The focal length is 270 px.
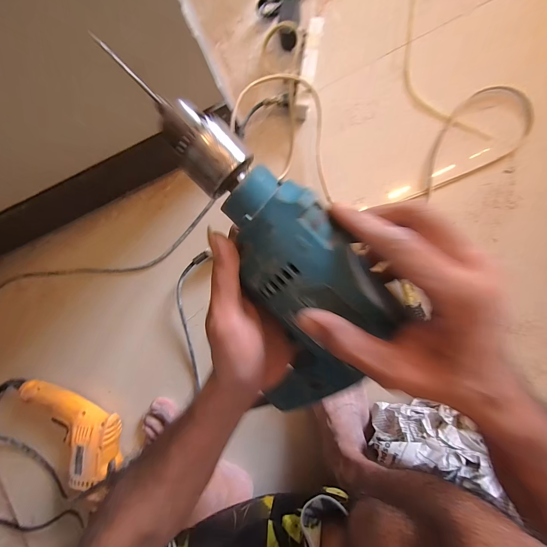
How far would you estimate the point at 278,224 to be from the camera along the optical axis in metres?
0.169

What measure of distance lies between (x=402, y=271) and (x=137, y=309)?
21.39 inches

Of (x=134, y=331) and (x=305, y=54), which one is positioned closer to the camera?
(x=305, y=54)

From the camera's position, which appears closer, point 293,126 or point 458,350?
point 458,350

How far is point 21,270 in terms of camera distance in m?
0.548

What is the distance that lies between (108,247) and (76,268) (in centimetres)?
7.8

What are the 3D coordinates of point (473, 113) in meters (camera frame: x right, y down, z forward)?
(0.340, -0.273, 0.464)

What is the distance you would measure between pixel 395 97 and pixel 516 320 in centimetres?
44.5

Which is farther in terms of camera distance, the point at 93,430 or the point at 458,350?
the point at 93,430

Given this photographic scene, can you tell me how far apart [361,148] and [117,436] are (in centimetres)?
69.7

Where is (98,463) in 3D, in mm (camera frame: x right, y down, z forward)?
(-312, 339, 487)

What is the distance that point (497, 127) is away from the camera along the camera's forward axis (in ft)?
1.507

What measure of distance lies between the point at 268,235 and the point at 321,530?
314 millimetres

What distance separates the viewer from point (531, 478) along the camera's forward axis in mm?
205

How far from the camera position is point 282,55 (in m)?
0.496

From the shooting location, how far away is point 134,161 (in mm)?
489

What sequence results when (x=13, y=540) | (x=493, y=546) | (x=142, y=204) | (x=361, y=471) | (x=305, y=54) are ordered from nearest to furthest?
(x=493, y=546)
(x=361, y=471)
(x=305, y=54)
(x=142, y=204)
(x=13, y=540)

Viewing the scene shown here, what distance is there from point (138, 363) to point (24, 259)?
0.305m

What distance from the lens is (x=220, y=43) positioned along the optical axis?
49.8 cm

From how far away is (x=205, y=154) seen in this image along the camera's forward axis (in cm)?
17.0

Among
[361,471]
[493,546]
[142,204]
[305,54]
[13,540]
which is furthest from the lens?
[13,540]

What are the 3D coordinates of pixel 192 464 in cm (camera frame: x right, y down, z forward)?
(-7.6, 18.0, 25.7)

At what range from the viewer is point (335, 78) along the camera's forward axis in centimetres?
49.0
